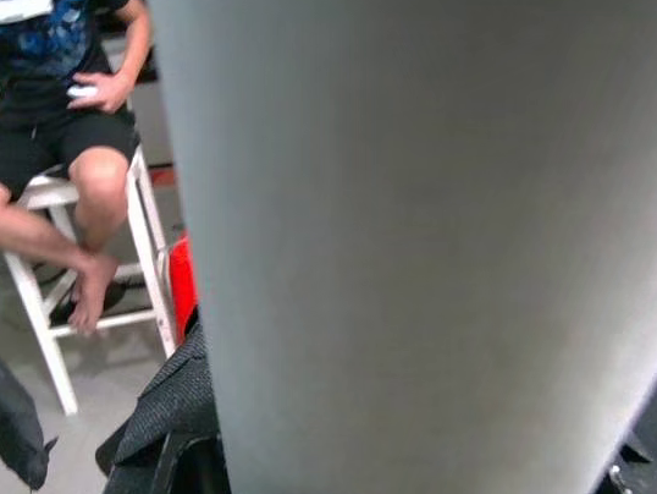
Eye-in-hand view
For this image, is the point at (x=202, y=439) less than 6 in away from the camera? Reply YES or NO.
YES.
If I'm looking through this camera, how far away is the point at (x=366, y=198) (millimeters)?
About 46 mm.
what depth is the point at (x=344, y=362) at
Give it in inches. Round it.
About 2 in.
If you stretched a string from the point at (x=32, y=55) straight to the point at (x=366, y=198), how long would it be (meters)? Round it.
About 1.28 m.
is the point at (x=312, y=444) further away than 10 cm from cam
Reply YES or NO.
NO.
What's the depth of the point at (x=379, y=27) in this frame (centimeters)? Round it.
About 4 cm.
